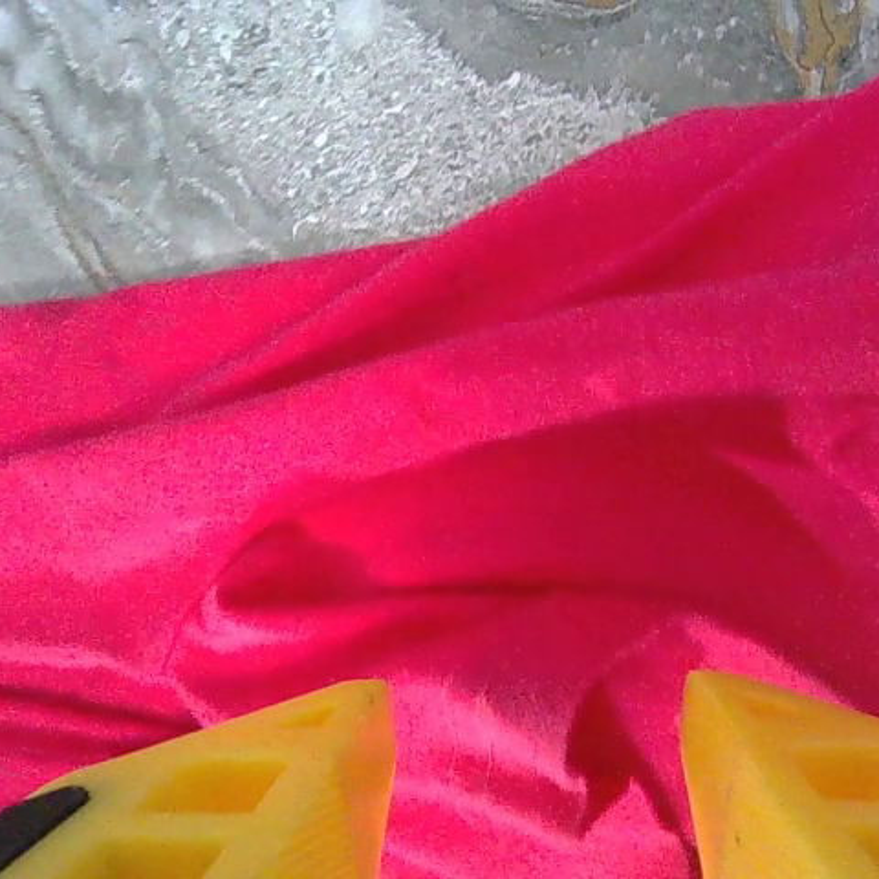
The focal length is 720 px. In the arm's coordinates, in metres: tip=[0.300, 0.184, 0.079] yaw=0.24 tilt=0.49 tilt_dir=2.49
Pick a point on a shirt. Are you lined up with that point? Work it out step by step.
Shirt: pixel (583, 367)
Going straight down, the gripper lands at: (596, 631)
Gap right in the image ≈ 0.001 m
Gap up in the image ≈ 0.045 m
Image right, in the arm's axes = (cos(yaw), sin(yaw)) = (cos(0.24), sin(0.24)) = (0.971, 0.238)
Image up, in the arm's axes = (-sin(yaw), cos(yaw)) = (-0.238, 0.971)
Move = gap right × image right + gap up × image up = 0.001 × (0.971, 0.238) + 0.045 × (-0.238, 0.971) = (-0.010, 0.044) m
Goal = tip + move = (0.300, 0.184) + (-0.010, 0.044) = (0.290, 0.228) m
Distance to move = √((-0.010)² + 0.044²) = 0.045 m
Lined up (within 0.02 m)? 0.045 ≥ 0.02, so no
